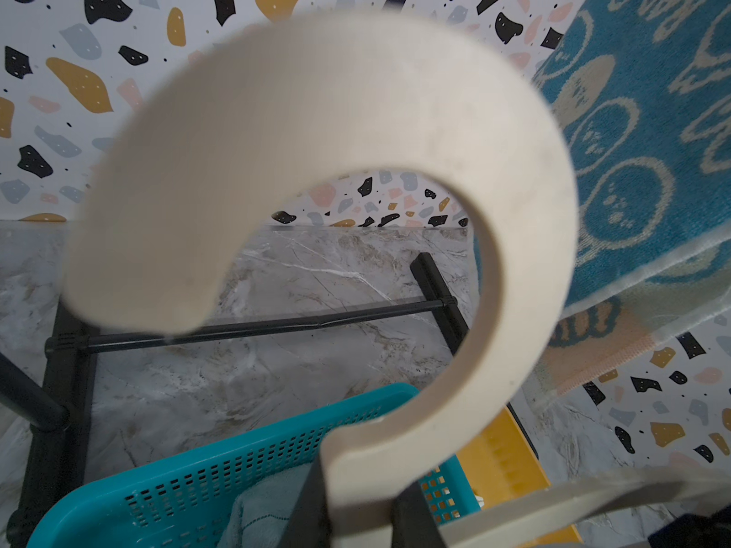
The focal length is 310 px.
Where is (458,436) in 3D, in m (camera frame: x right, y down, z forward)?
(0.020, 0.034, 0.067)

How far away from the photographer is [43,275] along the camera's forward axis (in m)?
0.387

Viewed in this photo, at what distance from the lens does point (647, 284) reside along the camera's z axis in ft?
0.603

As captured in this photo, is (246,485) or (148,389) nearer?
(246,485)

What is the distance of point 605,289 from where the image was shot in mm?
195

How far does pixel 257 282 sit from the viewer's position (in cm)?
49.8

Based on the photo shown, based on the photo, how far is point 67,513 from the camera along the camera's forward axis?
20.7 centimetres

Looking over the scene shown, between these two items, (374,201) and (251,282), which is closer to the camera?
(251,282)

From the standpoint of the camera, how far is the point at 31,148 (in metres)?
0.356

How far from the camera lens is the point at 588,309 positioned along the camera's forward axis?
0.692ft

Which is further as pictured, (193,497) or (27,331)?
(27,331)

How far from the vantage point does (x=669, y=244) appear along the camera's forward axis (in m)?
0.170

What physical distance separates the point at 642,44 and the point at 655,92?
0.144 ft

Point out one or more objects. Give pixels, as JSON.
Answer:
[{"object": "cream hanger", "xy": [351, 118]}]

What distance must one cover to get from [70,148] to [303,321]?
1.164 ft

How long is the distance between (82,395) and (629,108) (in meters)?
0.530

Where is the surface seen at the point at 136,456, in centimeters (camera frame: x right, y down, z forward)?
(-24.5, 18.3, 31.5)
